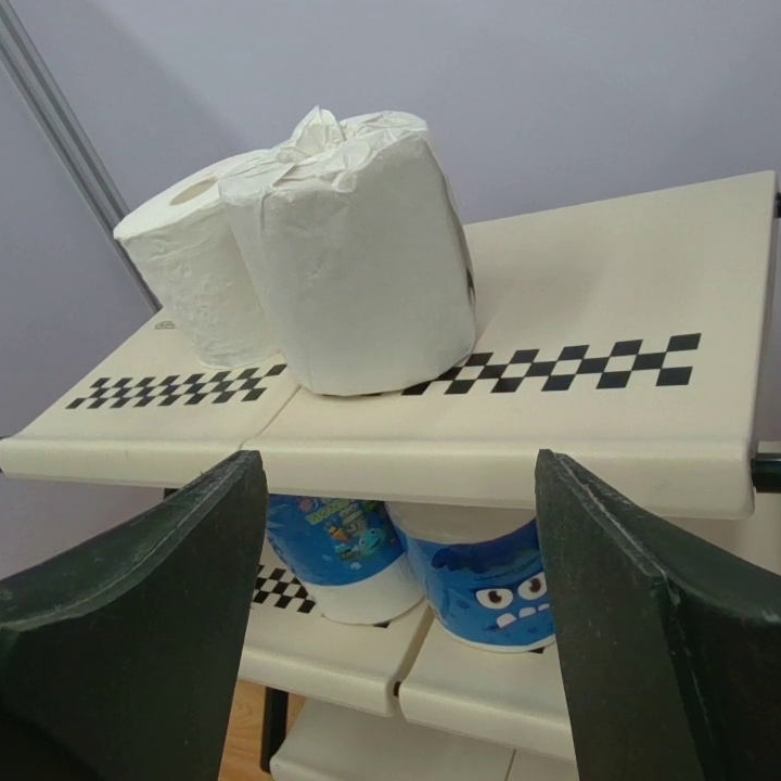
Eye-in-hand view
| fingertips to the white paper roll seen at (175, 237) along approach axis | 235 mm. |
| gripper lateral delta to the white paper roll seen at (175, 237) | Left: 127 mm. |
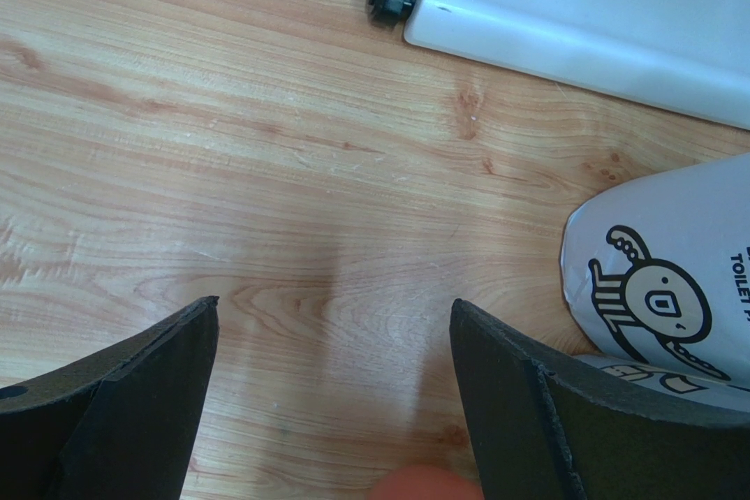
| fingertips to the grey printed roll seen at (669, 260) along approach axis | 32 mm. |
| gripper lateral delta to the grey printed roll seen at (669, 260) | Right: 133 mm. |
